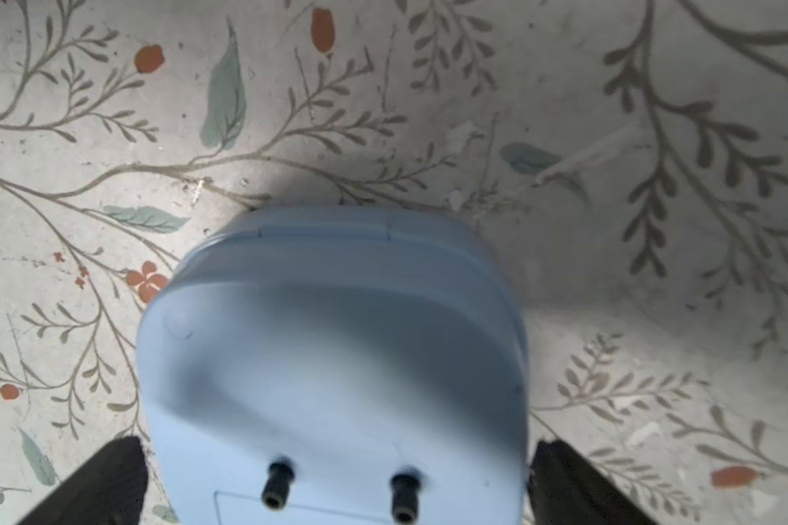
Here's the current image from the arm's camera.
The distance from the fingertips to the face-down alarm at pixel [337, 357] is 2.2 cm.
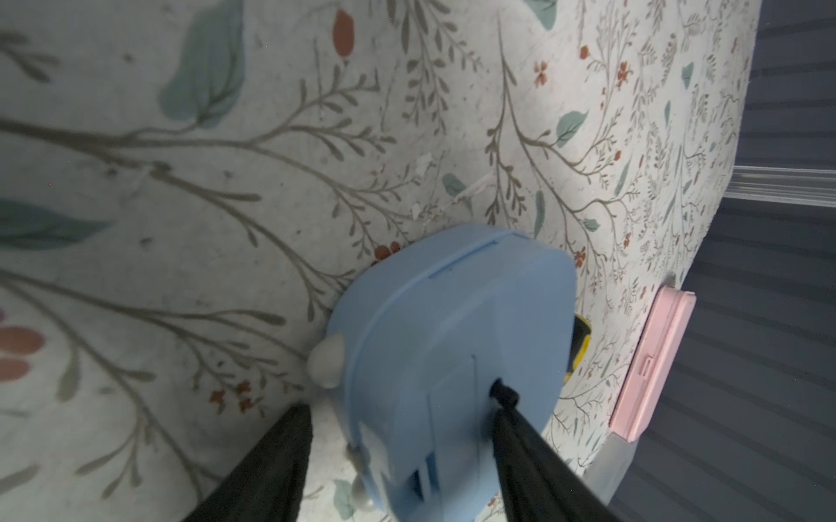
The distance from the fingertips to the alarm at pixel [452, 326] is 4.2 cm.
